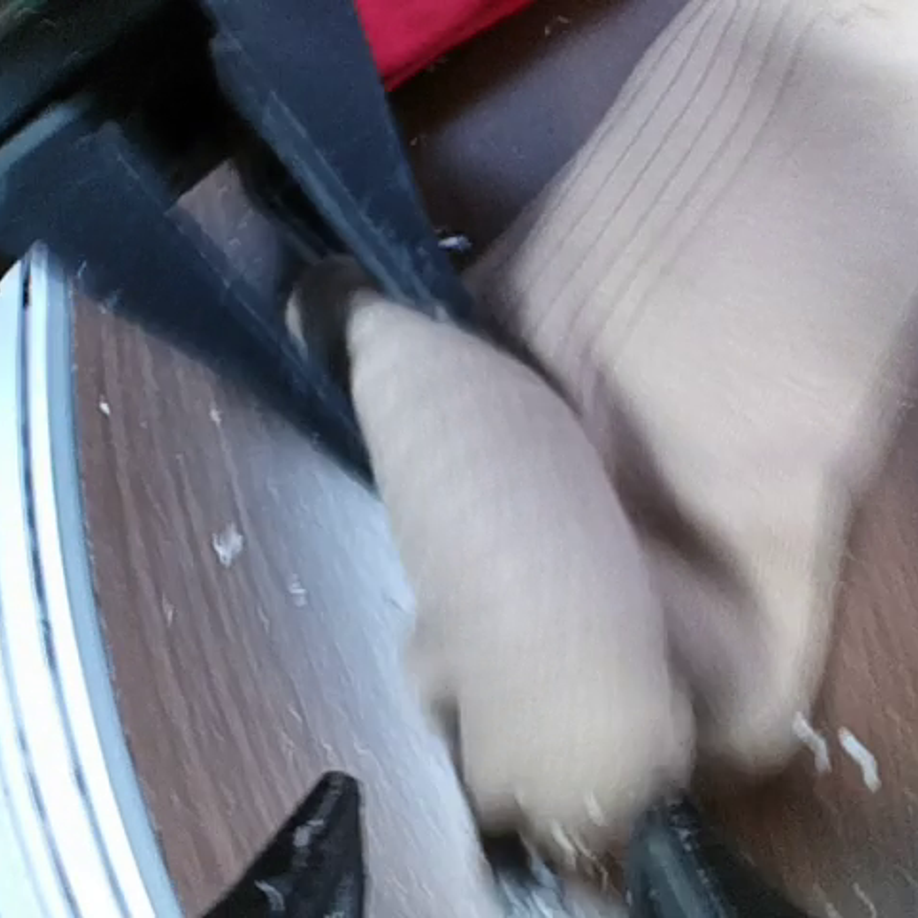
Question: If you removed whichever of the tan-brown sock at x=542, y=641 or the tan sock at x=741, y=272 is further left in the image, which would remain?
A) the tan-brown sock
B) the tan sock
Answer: B

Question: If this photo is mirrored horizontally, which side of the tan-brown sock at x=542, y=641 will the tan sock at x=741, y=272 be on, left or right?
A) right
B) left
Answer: B

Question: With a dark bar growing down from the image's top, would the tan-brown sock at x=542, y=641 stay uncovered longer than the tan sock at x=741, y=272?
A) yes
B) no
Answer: A

